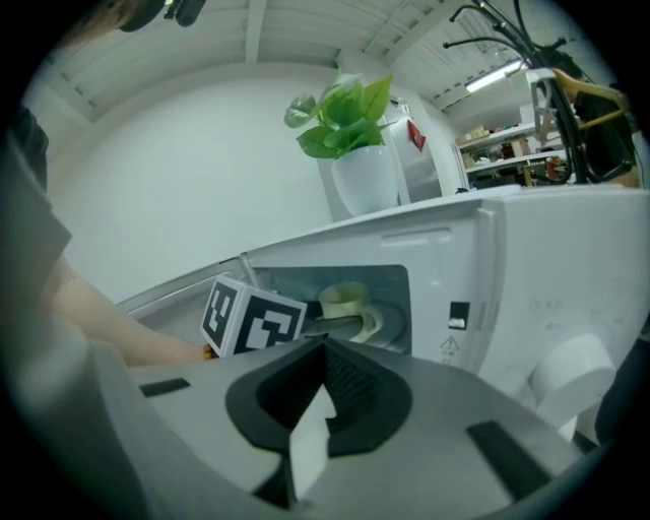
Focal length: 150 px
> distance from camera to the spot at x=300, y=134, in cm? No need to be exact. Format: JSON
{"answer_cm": 91}
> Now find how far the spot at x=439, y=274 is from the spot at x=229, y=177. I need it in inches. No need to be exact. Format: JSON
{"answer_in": 43}
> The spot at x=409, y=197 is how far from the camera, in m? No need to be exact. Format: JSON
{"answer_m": 0.54}
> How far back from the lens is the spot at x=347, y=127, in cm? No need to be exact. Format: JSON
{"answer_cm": 13}
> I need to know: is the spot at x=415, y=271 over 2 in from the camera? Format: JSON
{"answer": true}
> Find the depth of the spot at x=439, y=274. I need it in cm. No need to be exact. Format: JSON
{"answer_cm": 8}
